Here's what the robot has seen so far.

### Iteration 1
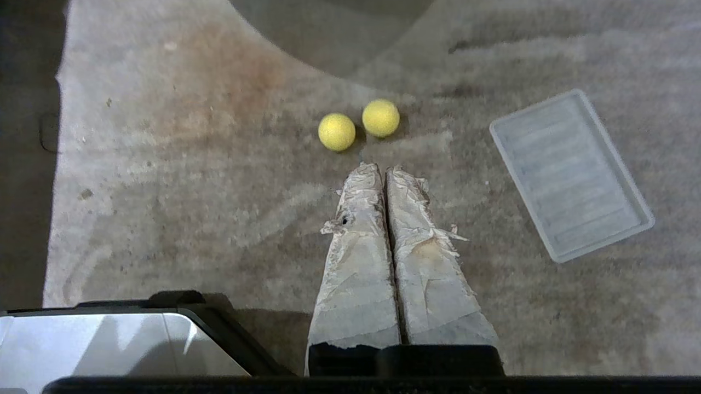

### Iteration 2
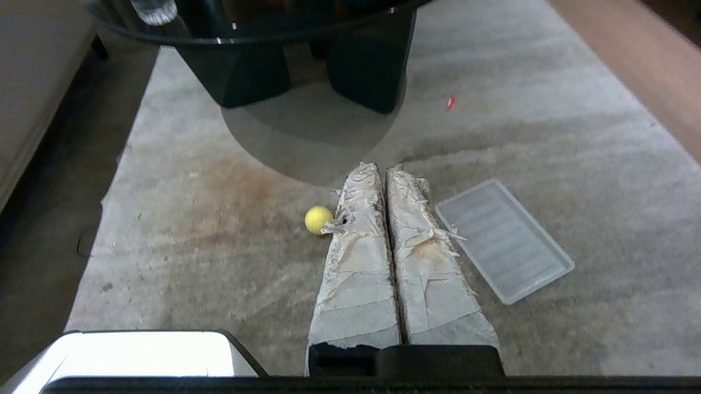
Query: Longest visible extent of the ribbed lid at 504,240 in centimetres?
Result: approximately 27.3cm
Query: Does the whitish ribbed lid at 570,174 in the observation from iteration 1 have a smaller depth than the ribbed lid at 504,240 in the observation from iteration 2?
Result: yes
